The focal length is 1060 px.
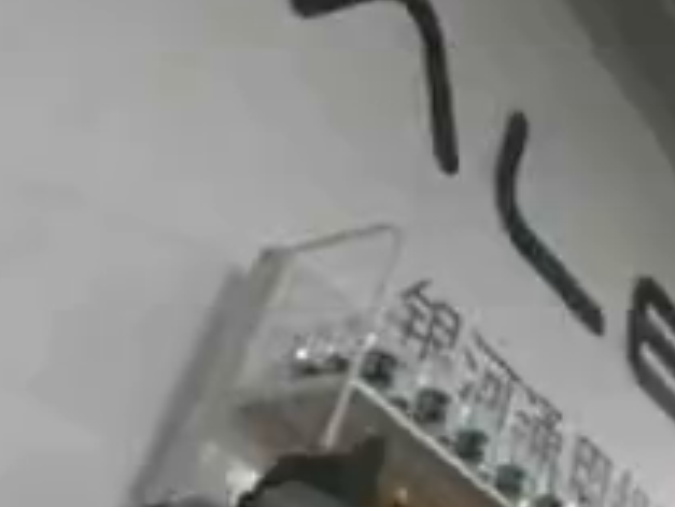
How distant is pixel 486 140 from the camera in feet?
4.472

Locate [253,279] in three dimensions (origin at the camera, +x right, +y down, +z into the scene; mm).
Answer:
(-74, 24, 1056)

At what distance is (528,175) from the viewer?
4.662 ft

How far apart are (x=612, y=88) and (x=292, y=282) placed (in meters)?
0.796

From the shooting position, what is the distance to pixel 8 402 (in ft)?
2.900

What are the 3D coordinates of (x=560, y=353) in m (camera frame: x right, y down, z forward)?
(0.299, 0.134, 1.390)

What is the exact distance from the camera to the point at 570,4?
1.584 m

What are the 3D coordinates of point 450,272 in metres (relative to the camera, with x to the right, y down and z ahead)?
(0.139, 0.023, 1.266)

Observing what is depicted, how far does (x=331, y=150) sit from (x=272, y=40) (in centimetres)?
13.1

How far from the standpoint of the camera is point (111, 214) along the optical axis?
38.35 inches

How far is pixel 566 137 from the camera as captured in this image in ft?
4.933

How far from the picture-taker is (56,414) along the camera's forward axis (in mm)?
907

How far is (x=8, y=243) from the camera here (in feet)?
2.978

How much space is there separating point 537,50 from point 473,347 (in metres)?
0.479

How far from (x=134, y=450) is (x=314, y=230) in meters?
0.299

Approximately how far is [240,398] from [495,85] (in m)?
0.624

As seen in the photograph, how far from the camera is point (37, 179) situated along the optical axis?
934mm

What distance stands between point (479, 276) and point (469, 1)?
0.377 m
